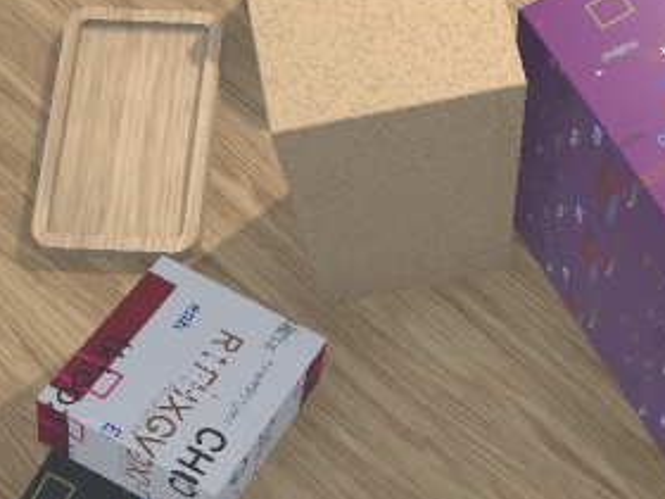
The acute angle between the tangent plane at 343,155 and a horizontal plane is 90 deg.
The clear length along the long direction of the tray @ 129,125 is 13.4 cm.
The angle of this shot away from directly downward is 19 deg.
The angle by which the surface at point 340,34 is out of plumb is 90 deg.
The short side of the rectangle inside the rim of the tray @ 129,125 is 7.7 cm.
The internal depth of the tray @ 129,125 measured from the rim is 0.8 cm.
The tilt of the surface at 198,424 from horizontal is 25 deg.
